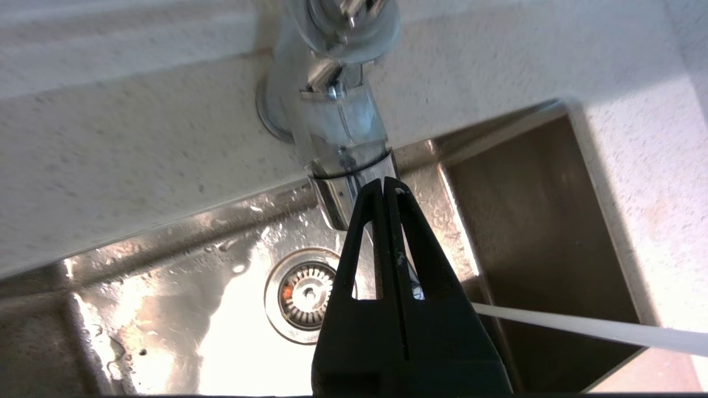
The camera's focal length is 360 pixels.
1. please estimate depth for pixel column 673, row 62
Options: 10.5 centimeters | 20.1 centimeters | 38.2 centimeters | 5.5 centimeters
38.2 centimeters
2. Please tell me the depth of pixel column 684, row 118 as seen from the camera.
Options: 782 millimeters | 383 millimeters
383 millimeters
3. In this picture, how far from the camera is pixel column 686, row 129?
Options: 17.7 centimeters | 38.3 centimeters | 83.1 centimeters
38.3 centimeters
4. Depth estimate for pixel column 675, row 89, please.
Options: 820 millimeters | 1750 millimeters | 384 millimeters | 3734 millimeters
384 millimeters
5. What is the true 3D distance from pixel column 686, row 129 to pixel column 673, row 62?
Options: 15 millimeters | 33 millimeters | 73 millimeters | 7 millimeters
73 millimeters
